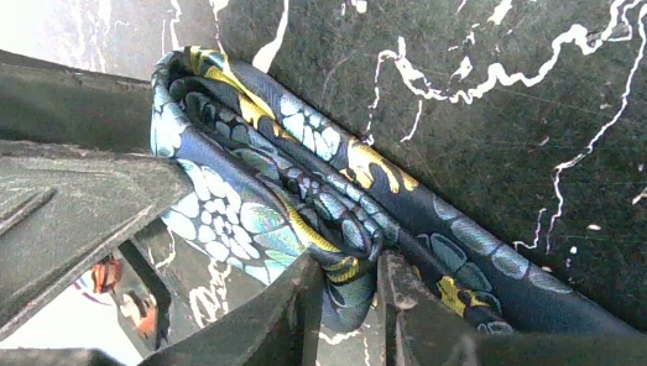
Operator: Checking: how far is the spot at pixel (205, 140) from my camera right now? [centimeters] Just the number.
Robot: 15.0
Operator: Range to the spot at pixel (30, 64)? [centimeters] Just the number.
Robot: 18.9
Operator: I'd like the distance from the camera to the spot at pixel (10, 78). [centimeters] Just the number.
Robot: 18.5
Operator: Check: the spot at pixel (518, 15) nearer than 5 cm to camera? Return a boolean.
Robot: false
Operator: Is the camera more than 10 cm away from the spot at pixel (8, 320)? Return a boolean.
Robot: true
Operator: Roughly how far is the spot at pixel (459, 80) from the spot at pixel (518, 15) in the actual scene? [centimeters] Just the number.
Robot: 2.0
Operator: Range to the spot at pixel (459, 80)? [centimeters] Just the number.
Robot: 11.7
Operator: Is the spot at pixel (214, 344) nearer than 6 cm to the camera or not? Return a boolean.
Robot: false
